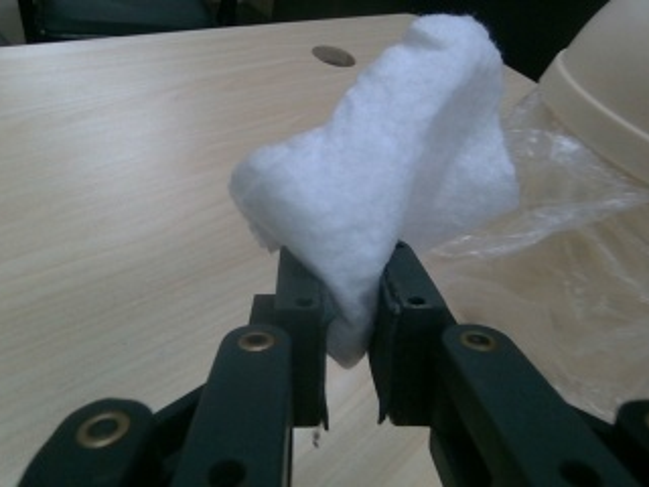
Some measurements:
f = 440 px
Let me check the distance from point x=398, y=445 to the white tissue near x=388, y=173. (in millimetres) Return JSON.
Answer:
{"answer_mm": 154}
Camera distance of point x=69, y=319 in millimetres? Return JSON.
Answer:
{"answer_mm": 198}
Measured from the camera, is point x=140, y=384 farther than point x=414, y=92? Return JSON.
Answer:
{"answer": true}
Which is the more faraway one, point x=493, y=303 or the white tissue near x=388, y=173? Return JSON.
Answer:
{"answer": "point x=493, y=303"}
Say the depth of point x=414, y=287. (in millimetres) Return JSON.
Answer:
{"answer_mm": 84}
